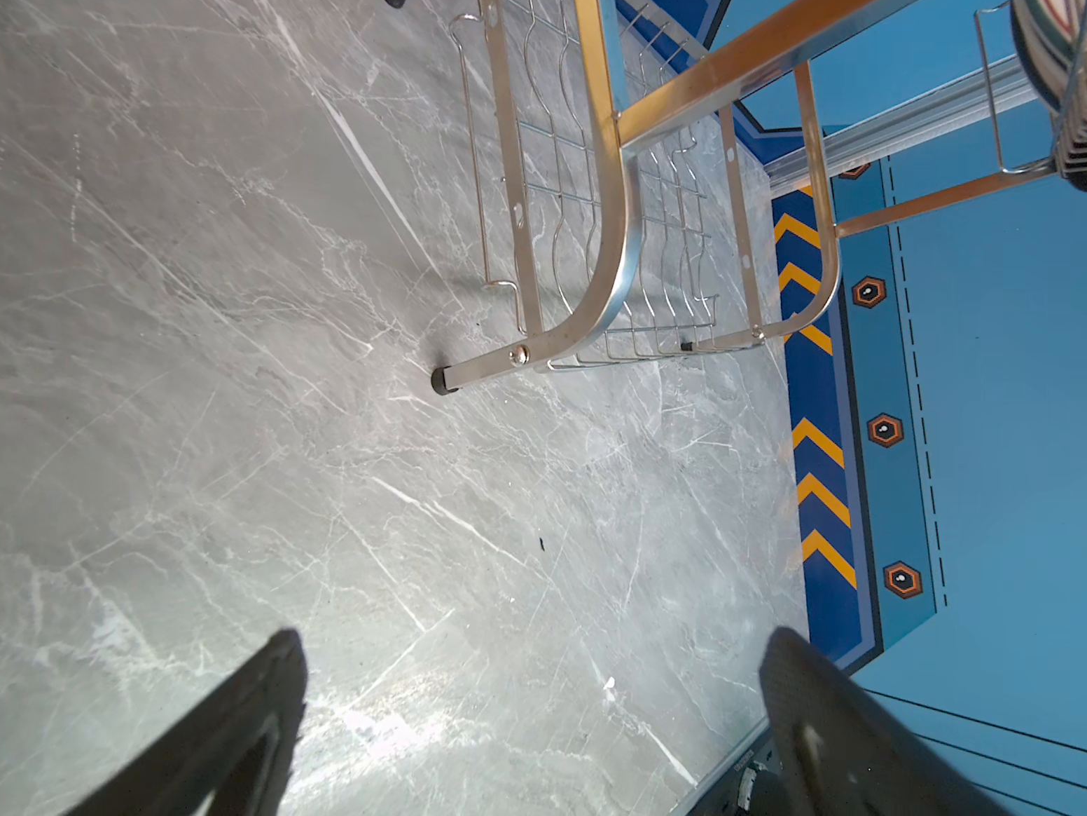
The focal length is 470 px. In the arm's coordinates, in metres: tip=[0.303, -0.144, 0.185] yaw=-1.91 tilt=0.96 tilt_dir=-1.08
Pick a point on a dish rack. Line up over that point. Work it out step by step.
Dish rack: pixel (608, 221)
Going straight down, the gripper lands at: (269, 560)
Gap right in the image ≈ 0.067 m
Gap up in the image ≈ 0.125 m
Image right, in the arm's axes = (cos(yaw), sin(yaw)) = (cos(-1.91), sin(-1.91)) = (-0.333, -0.943)
Image up, in the arm's axes = (-sin(yaw), cos(yaw)) = (0.943, -0.333)
Move = gap right × image right + gap up × image up = 0.067 × (-0.333, -0.943) + 0.125 × (0.943, -0.333) = (0.096, -0.105) m
Target = tip + move = (0.303, -0.144) + (0.096, -0.105) = (0.399, -0.249) m
Distance to move = √(0.096² + (-0.105)²) = 0.142 m
Lined up before moving (within 0.02 m)? 0.142 ≥ 0.02, so no
